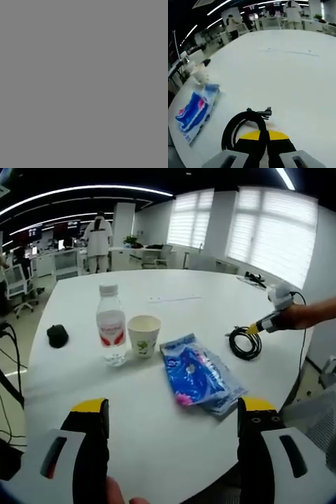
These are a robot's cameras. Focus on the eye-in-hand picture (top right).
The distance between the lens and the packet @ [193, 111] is 21.7 centimetres.
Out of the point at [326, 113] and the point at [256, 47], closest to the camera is the point at [326, 113].
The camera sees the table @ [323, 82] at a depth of 17.6 centimetres.
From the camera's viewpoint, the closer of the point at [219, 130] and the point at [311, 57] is the point at [219, 130].
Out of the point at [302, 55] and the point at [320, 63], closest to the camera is the point at [320, 63].
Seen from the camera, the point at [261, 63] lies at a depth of 32.1 centimetres.
